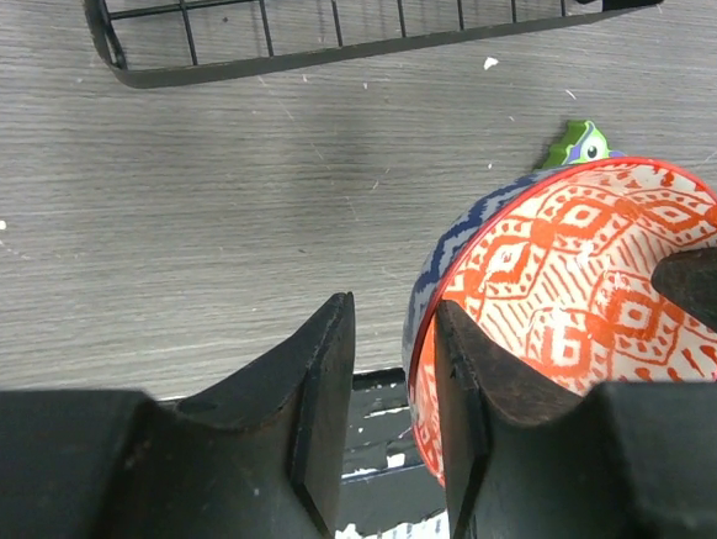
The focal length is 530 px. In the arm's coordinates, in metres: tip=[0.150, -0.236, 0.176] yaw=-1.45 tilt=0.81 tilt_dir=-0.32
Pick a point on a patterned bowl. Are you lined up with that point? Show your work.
Patterned bowl: at (543, 260)
Going straight down, the gripper lands at: (274, 236)
Gap right in the picture ≈ 0.052 m
Gap up in the picture ≈ 0.011 m (as if seen from straight overhead; perspective puts the point's pixel below the landing spot)
Picture right, in the arm's axes = (cos(yaw), sin(yaw)) = (cos(-1.45), sin(-1.45)) = (0.121, -0.993)
Picture up, in the arm's axes = (-sin(yaw), cos(yaw)) = (0.993, 0.121)
Move = gap right × picture right + gap up × picture up = 0.052 × (0.121, -0.993) + 0.011 × (0.993, 0.121) = (0.017, -0.050) m
New position = tip + move = (0.150, -0.236) + (0.017, -0.050) = (0.167, -0.286) m
Distance to move = √(0.017² + (-0.050)²) = 0.053 m
Lined up (within 0.02 m)? 0.053 ≥ 0.02, so no
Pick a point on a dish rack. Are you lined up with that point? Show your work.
Dish rack: at (217, 9)
Going straight down, the gripper lands at: (274, 236)
Gap right in the picture ≈ -0.025 m
Gap up in the picture ≈ 0.117 m
Picture right, in the arm's axes = (cos(yaw), sin(yaw)) = (cos(-1.45), sin(-1.45)) = (0.121, -0.993)
Picture up, in the arm's axes = (-sin(yaw), cos(yaw)) = (0.993, 0.121)
Move = gap right × picture right + gap up × picture up = -0.025 × (0.121, -0.993) + 0.117 × (0.993, 0.121) = (0.113, 0.039) m
New position = tip + move = (0.150, -0.236) + (0.113, 0.039) = (0.263, -0.197) m
Distance to move = √(0.113² + 0.039²) = 0.120 m
Lined up (within 0.02 m)? 0.120 ≥ 0.02, so no
